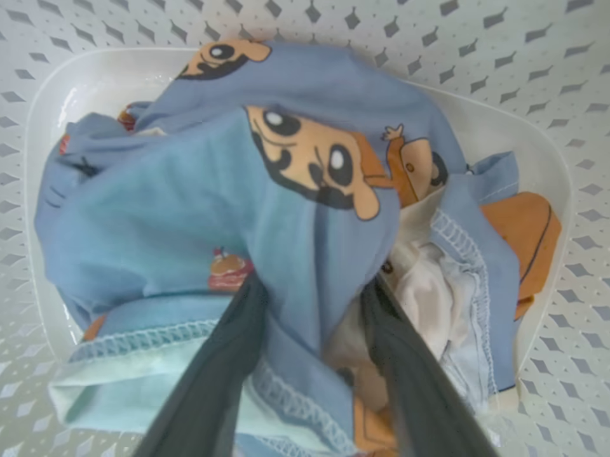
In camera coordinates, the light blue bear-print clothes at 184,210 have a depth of 9.6 centimeters.
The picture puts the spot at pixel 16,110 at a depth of 12.7 centimeters.
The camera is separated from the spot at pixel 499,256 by 10.0 centimeters.
